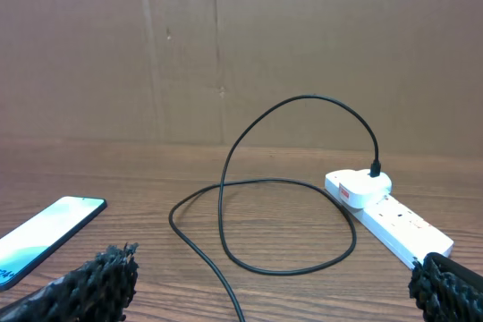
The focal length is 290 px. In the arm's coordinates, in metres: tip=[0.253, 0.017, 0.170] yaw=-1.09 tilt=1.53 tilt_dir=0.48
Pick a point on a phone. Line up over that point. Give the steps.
Phone: pixel (26, 246)
Going straight down, the gripper lands: below the picture
Error right in the picture ≈ -0.306 m
Error up in the picture ≈ 0.189 m
Picture right, in the arm's axes = (cos(yaw), sin(yaw)) = (cos(-1.09), sin(-1.09)) = (0.462, -0.887)
Picture up, in the arm's axes = (-sin(yaw), cos(yaw)) = (0.887, 0.462)
Move = error right × picture right + error up × picture up = -0.306 × (0.462, -0.887) + 0.189 × (0.887, 0.462) = (0.026, 0.359) m
Goal = tip + move = (0.253, 0.017) + (0.026, 0.359) = (0.279, 0.376) m
Distance to move = √(0.026² + 0.359²) = 0.360 m
Already lined up (within 0.02 m)? 0.360 ≥ 0.02, so no
